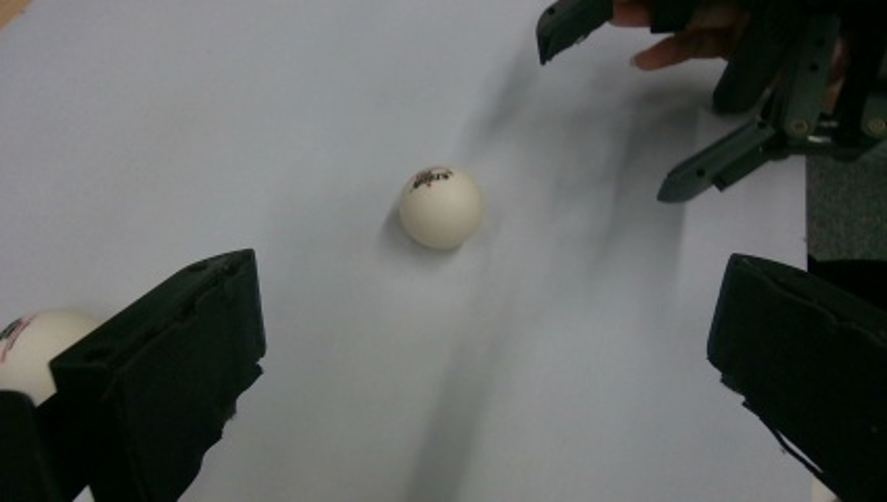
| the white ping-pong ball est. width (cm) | 3.9 |
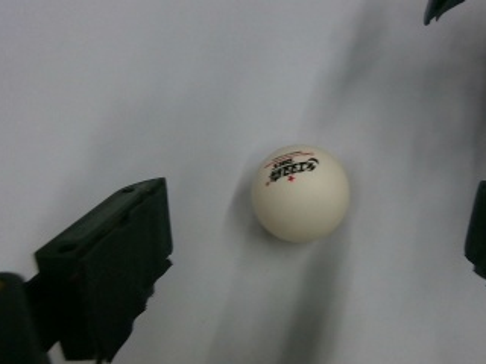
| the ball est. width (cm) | 3.8 |
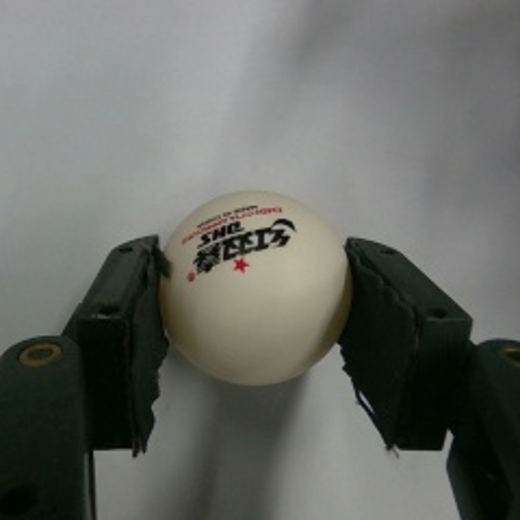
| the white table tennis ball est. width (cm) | 3.1 |
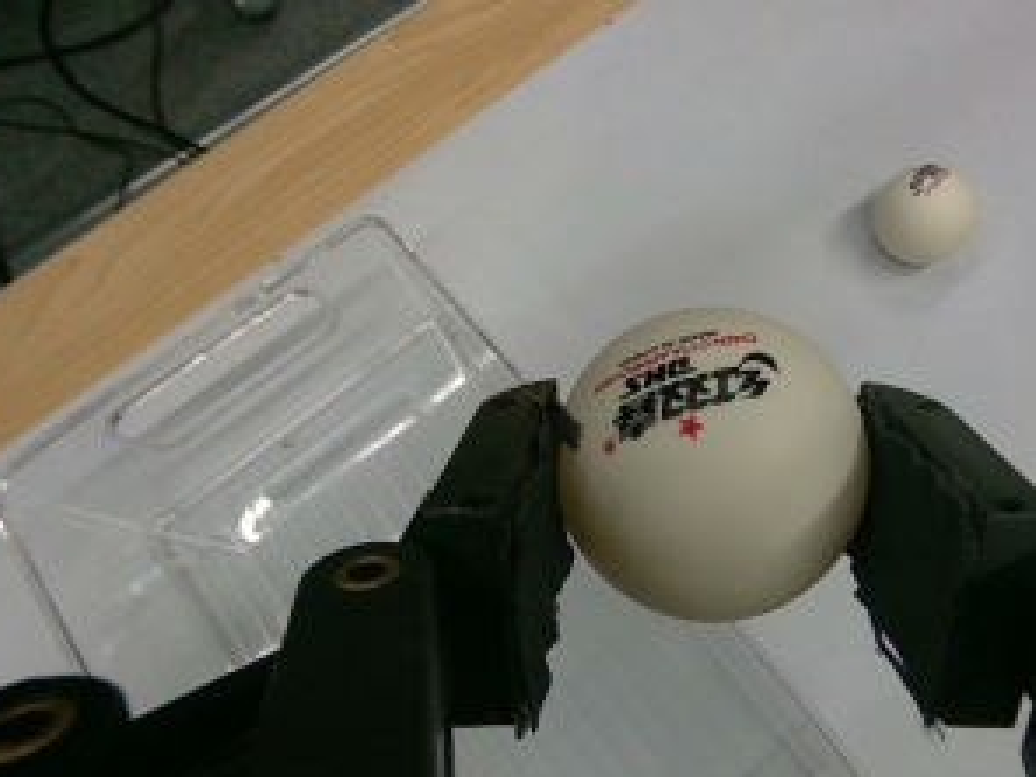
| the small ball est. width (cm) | 4.1 |
